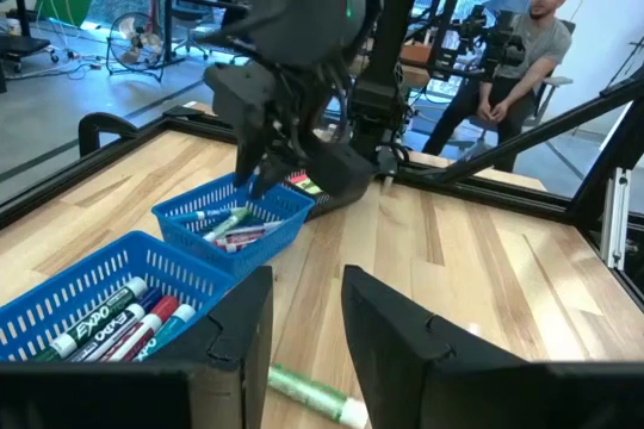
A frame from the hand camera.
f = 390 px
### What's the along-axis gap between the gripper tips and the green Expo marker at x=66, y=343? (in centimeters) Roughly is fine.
about 14 cm

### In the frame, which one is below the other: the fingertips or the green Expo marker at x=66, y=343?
the green Expo marker at x=66, y=343

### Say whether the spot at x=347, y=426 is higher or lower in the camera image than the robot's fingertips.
lower

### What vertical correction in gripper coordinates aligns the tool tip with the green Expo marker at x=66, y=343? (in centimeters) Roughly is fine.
down 13 cm

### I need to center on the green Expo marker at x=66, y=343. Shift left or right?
left

